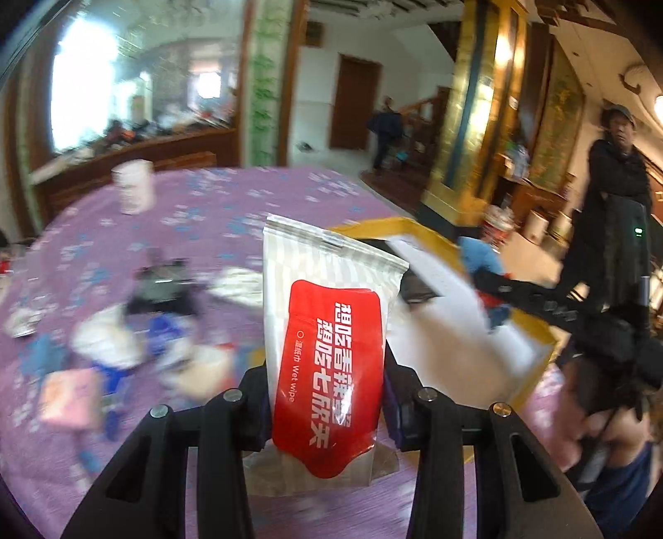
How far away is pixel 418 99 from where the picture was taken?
3.922 meters

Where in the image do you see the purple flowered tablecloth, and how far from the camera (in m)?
(199, 216), 0.449 m

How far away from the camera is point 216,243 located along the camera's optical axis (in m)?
0.380

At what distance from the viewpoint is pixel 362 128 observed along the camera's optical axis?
446.9 centimetres

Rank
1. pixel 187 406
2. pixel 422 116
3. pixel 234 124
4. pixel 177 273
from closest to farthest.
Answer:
pixel 187 406 → pixel 177 273 → pixel 234 124 → pixel 422 116

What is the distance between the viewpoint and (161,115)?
0.866 meters

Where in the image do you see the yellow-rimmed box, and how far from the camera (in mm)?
(534, 332), 248 mm

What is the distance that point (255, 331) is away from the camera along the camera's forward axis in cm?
26.1

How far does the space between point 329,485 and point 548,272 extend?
3194mm

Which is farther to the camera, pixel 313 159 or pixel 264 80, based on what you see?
pixel 313 159

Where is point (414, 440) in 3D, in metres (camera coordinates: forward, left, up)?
(0.065, -0.026, -0.051)

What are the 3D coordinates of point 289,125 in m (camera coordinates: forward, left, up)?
(1.140, 0.216, 0.803)

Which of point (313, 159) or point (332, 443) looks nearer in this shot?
point (332, 443)

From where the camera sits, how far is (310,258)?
11.2cm

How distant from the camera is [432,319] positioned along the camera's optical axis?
0.962 ft

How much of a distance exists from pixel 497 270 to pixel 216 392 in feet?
0.820

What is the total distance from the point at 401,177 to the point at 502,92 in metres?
1.768

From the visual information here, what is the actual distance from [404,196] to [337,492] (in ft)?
9.304

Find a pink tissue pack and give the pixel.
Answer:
(68, 394)

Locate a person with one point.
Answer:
[599, 181]

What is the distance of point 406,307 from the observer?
306 millimetres
